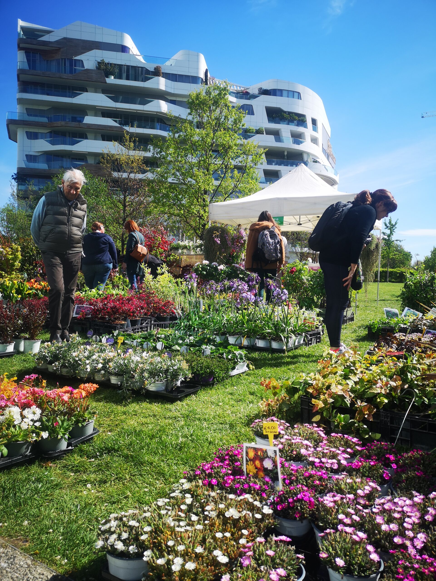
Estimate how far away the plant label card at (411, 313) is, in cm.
580.1
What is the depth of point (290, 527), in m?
1.63
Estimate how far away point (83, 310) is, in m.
6.36
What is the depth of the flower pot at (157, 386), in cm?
367.0
